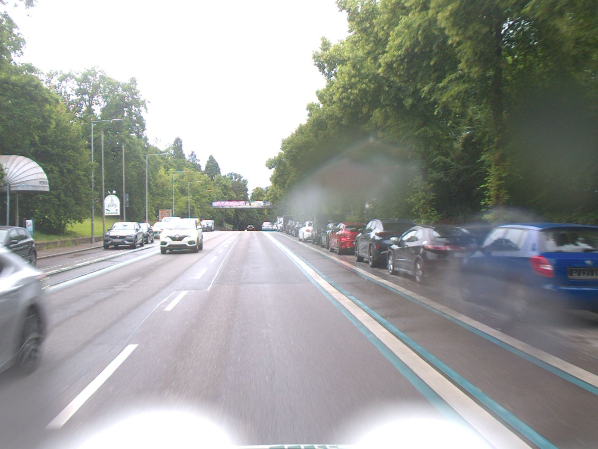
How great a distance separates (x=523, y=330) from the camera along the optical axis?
856cm

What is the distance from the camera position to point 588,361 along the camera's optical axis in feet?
22.3

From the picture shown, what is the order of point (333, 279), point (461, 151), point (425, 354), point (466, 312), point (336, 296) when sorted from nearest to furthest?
point (425, 354) → point (466, 312) → point (336, 296) → point (333, 279) → point (461, 151)

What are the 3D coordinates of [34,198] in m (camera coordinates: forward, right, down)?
(35.65, -15.77, -1.45)

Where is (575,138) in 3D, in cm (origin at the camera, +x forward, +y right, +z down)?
(2408, 1093, -324)

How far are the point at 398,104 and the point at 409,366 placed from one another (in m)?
21.0

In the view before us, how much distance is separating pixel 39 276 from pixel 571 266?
287 inches

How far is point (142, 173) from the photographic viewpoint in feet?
249

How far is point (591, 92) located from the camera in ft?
66.5

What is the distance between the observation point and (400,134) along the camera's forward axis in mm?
27311

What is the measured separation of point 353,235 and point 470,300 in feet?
51.2

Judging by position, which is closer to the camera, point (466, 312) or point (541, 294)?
point (541, 294)

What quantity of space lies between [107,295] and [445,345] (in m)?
7.91

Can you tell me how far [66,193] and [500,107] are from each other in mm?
29328

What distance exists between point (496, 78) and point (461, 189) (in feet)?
66.0

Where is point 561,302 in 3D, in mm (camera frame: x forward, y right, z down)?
(9032, 3893, 1095)

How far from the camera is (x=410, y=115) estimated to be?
1044 inches

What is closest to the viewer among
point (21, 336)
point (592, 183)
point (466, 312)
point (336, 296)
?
point (21, 336)

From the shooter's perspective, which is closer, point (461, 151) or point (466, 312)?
point (466, 312)

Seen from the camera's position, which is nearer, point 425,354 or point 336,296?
point 425,354

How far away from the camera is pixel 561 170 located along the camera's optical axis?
79.2 feet

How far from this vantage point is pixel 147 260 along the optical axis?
2370cm

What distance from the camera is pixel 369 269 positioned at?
18.9 metres
